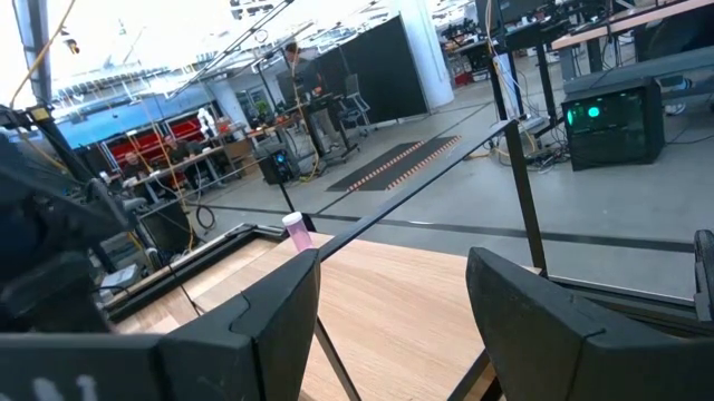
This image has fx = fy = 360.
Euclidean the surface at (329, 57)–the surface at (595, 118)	3.43 m
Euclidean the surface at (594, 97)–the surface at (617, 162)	0.44 m
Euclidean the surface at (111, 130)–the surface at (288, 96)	2.10 m
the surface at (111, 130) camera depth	4.17 m
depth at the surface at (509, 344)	0.08 m
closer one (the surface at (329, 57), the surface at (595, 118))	the surface at (595, 118)
